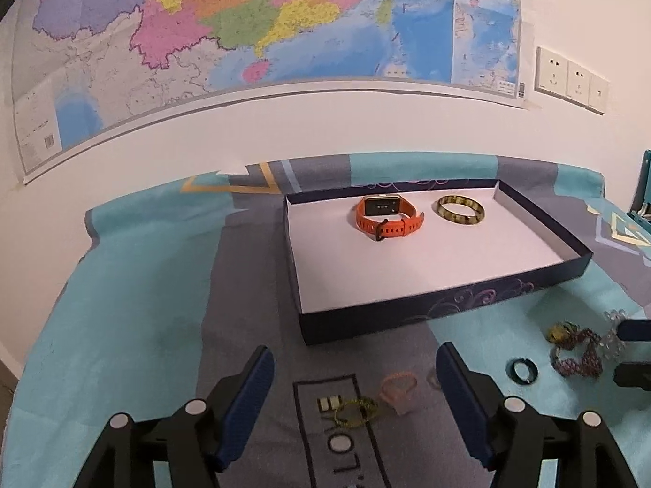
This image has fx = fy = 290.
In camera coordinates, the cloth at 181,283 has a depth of 9.4 inches.
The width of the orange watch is 2.8 inches.
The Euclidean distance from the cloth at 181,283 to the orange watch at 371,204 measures 8.5 inches.
